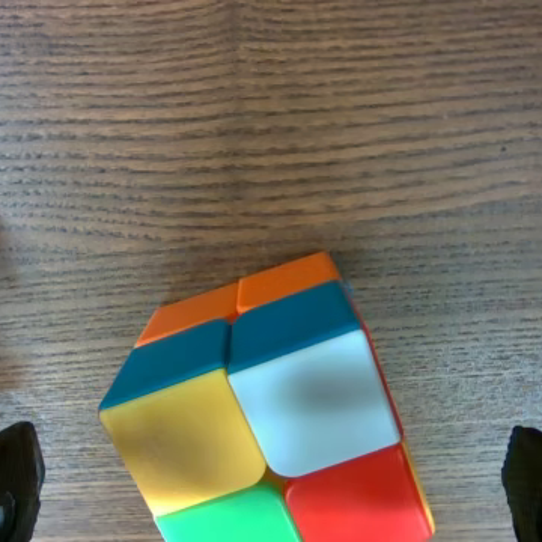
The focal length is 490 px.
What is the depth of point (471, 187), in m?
0.127
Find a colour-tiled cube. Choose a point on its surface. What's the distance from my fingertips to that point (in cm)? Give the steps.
Where the fingertips would meet: at (276, 448), depth ≈ 9.5 cm
Colour-tiled cube: at (249, 419), depth ≈ 8.8 cm
Forward = object depth - fingertip depth = 8.8 - 9.5 = -0.7 cm
Right of the fingertips ≈ -0.5 cm
Down from the fingertips ≈ -0.8 cm
Total distance = √(forward² + right² + down²) = √((-0.7)² + (-0.5)² + (-0.8)²) = 1.2 cm
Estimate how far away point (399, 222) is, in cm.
12.9
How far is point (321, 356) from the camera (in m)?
0.085
